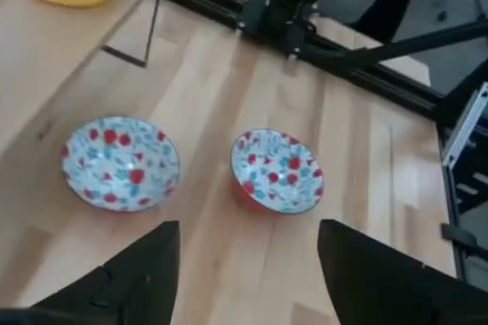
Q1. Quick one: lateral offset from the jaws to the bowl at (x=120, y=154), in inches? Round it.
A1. Left: 5 in.

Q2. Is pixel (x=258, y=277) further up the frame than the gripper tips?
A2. No.

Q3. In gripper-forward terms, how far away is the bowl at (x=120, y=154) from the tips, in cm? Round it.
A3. 31 cm.

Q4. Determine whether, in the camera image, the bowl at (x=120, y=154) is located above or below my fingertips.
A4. Above.

